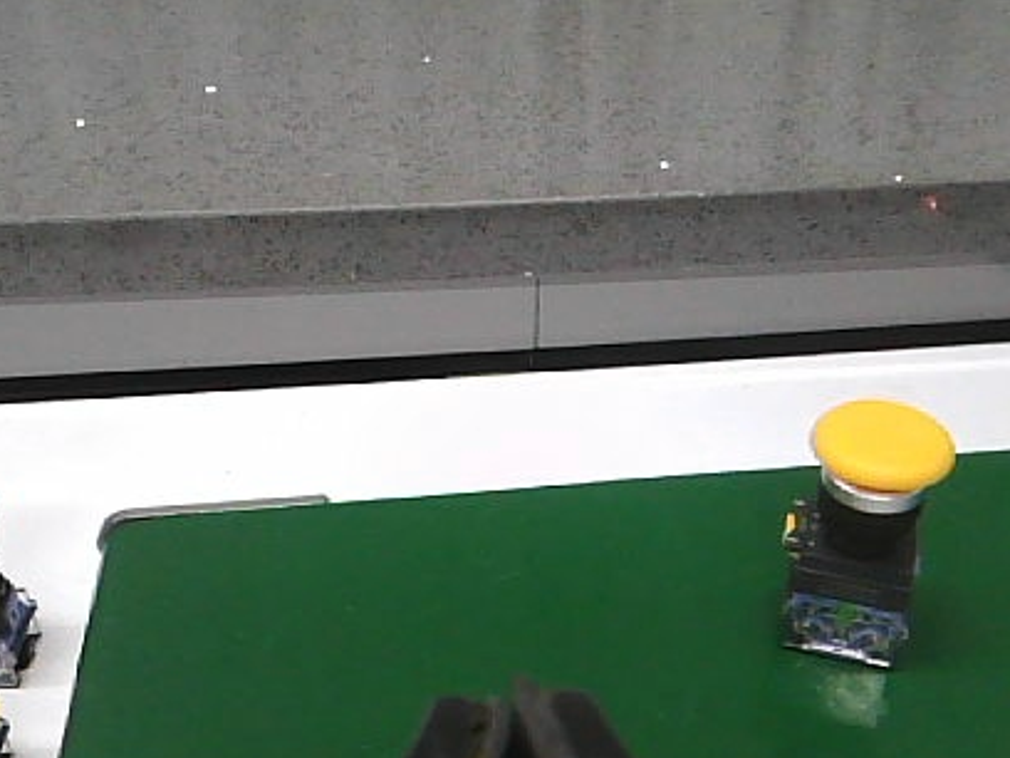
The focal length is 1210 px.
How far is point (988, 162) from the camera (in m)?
0.581
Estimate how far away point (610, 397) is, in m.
0.600
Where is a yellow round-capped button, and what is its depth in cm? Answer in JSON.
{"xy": [872, 444], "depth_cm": 34.3}
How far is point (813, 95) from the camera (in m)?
0.650
